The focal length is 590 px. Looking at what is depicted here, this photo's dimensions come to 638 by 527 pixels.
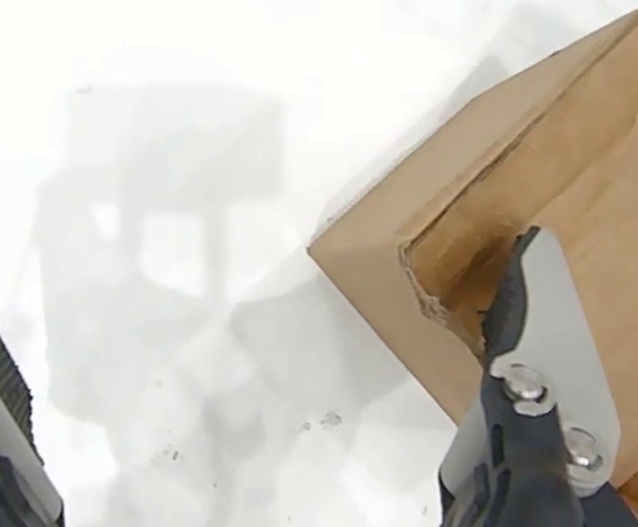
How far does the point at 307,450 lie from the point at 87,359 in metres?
0.07

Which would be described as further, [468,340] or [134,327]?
[134,327]

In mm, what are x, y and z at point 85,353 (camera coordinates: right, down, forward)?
(-71, 27, 173)

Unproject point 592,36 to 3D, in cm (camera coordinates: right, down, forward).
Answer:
(6.3, -5.2, 13.7)

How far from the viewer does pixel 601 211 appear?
0.427 feet

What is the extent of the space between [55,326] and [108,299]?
0.057 ft

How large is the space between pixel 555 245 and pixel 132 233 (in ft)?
0.39

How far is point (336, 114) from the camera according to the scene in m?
0.19

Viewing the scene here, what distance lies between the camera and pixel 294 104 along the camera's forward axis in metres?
0.19

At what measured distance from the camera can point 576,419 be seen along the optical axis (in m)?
0.09

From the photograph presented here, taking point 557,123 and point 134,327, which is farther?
point 134,327

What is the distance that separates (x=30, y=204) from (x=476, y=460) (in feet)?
0.47

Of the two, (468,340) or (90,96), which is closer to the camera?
(468,340)

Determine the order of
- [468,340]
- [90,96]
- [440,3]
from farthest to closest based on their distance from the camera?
[440,3] > [90,96] > [468,340]

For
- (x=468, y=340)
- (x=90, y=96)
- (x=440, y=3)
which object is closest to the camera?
(x=468, y=340)

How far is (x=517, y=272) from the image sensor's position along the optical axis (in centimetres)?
11.0

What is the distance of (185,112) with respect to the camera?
18.0 cm

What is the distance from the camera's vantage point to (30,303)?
0.17 meters

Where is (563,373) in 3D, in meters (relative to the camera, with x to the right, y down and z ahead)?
(0.038, 0.017, 0.095)

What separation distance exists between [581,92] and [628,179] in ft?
0.07

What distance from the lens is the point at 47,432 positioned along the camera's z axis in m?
0.17

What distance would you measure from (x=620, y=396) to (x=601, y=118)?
0.197 ft

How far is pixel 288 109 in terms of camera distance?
0.19m
